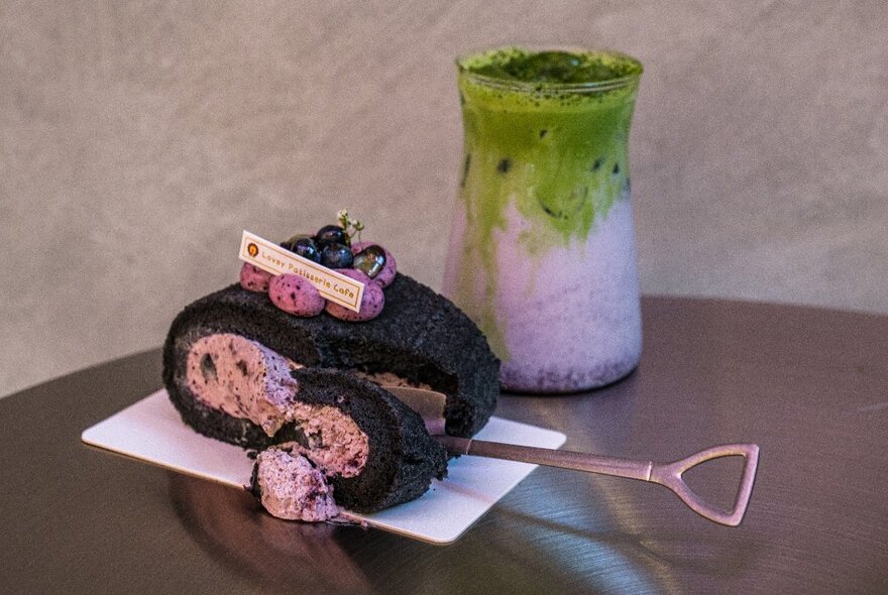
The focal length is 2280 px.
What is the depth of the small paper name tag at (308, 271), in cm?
81.2
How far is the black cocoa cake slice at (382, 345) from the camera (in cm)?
81.3
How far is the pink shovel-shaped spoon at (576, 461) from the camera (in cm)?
76.2
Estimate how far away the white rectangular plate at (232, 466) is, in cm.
80.8
